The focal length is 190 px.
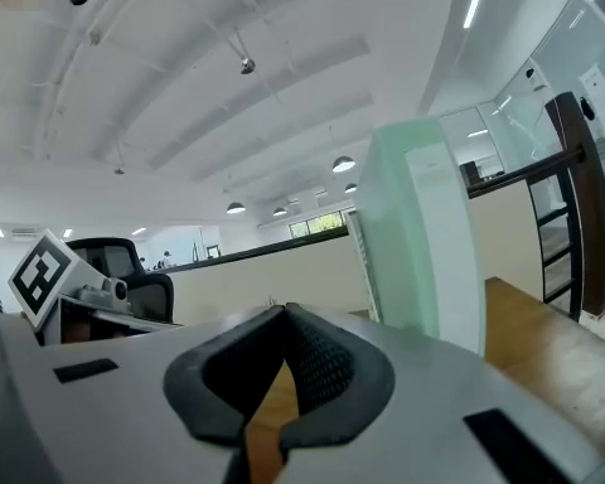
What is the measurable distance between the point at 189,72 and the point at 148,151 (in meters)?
2.294

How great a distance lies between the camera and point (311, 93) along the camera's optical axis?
2.917 metres

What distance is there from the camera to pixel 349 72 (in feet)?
8.259

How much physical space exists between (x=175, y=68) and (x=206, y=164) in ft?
9.449

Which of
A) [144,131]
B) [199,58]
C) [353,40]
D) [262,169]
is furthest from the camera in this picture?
[262,169]

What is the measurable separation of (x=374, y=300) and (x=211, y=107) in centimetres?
381.1

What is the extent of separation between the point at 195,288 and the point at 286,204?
17.455ft

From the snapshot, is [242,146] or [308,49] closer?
[308,49]

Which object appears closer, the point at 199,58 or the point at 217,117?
the point at 199,58

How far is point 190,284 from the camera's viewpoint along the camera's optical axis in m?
0.889

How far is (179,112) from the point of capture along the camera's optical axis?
2.432m

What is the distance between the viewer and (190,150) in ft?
11.803

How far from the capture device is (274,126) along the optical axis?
142.65 inches

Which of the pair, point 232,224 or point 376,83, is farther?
point 232,224

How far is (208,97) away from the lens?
2.371 m

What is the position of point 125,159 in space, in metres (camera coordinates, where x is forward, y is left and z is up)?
(2.807, 3.763, 1.624)

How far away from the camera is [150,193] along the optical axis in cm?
386.9

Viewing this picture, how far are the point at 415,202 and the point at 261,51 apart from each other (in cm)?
329.4

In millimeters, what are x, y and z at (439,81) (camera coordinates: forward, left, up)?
(1285, -1435, 1531)

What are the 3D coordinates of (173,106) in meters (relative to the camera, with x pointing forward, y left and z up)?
(2.231, 2.138, 2.189)

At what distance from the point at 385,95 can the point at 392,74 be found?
0.731m

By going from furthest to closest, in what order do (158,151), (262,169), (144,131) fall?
(262,169)
(158,151)
(144,131)

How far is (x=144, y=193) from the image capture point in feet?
12.173
